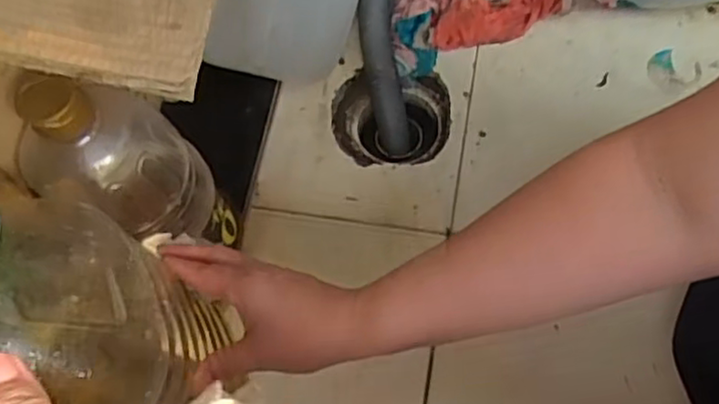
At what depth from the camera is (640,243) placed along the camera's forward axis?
0.35 meters

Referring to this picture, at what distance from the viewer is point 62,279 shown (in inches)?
13.55

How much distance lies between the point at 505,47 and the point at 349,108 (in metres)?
0.18

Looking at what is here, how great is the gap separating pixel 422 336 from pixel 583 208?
0.13 metres

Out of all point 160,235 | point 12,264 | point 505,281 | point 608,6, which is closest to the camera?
point 12,264

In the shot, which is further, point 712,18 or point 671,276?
point 712,18

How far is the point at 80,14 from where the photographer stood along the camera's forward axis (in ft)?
1.16

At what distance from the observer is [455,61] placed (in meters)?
0.70

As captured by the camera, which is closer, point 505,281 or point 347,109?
point 505,281

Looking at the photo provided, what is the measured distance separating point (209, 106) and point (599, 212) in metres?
0.41

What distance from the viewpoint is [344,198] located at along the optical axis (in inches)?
25.80

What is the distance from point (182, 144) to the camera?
0.52 m

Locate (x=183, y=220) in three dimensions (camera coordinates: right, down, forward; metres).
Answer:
(-0.127, 0.013, 0.510)

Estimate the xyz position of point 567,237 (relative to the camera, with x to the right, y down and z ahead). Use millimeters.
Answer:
(117, 20, 377)

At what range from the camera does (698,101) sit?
336 millimetres

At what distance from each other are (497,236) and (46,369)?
0.24 metres

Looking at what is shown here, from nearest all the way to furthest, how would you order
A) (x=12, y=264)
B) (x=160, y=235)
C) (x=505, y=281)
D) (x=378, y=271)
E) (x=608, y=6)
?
(x=12, y=264) < (x=505, y=281) < (x=160, y=235) < (x=378, y=271) < (x=608, y=6)

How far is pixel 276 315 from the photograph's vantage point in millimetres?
424

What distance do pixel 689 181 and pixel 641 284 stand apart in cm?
6.6

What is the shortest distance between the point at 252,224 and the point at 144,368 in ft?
1.02

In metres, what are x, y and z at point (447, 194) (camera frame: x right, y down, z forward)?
(0.084, -0.007, 0.648)

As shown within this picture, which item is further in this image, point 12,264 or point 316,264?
point 316,264

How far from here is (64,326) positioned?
335 millimetres
